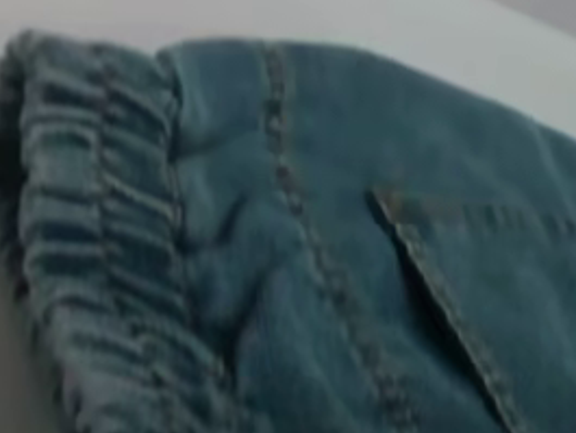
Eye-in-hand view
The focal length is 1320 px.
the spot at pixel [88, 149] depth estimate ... 287 mm
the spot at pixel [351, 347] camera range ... 318 mm
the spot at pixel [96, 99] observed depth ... 290 mm
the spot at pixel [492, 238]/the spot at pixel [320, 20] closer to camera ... The spot at pixel [492, 238]
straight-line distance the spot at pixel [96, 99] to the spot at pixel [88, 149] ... 12 mm
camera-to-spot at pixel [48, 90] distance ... 284 mm
